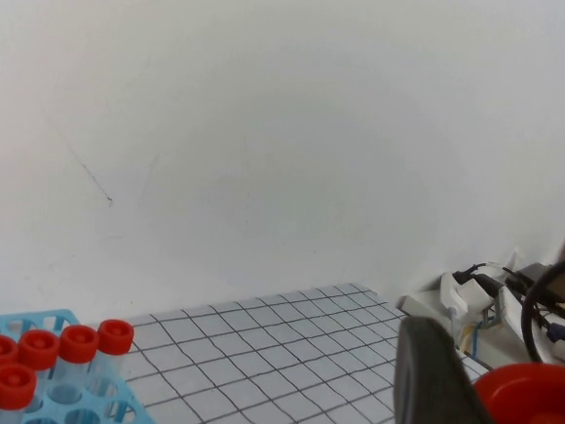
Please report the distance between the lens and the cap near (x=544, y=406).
11.2 cm

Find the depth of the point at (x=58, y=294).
60.8 cm

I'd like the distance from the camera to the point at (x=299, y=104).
72.1 cm

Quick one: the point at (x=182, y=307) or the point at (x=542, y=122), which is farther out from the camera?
the point at (x=542, y=122)

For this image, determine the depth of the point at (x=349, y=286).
103.2 cm

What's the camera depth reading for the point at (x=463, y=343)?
118.5 cm

